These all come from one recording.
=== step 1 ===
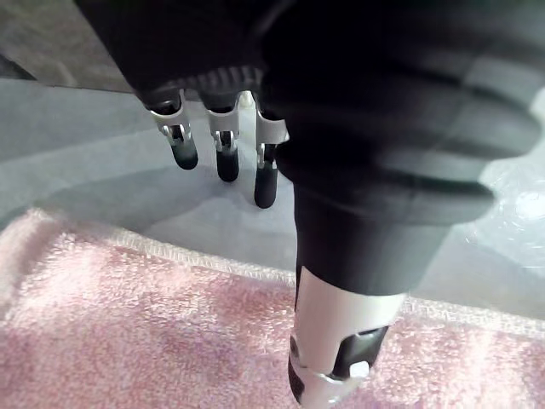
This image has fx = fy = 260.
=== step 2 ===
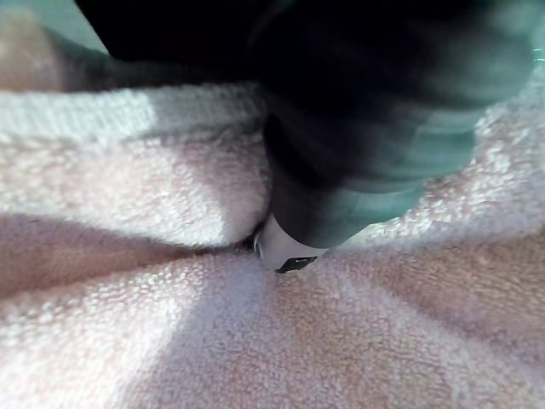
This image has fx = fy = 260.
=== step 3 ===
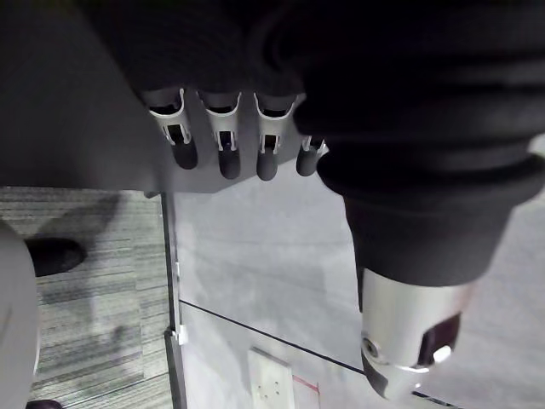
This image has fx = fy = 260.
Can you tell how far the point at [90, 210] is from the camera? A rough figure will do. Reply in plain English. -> The point at [90, 210] sits 60 centimeters from the camera.
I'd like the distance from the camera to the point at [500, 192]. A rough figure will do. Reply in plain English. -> The z-distance from the camera to the point at [500, 192] is 5 centimeters.
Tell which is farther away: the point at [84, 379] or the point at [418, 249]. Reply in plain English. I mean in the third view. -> Of the point at [84, 379] and the point at [418, 249], the one with the larger depth is the point at [84, 379].
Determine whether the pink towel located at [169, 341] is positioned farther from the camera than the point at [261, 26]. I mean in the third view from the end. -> Yes
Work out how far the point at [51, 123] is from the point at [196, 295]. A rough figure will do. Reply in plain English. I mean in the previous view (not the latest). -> The vector from the point at [51, 123] to the point at [196, 295] has a length of 7 centimeters.
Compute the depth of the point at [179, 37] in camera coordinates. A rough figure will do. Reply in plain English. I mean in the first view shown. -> Relative to the camera, the point at [179, 37] sits at a depth of 6 centimeters.
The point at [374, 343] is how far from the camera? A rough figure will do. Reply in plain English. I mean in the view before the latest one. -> The camera is separated from the point at [374, 343] by 8 centimeters.
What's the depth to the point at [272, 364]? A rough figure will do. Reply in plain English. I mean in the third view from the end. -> Relative to the camera, the point at [272, 364] sits at a depth of 14 centimeters.
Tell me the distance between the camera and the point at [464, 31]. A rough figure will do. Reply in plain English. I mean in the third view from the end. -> Along the camera's viewing axis, the point at [464, 31] is 4 centimeters out.
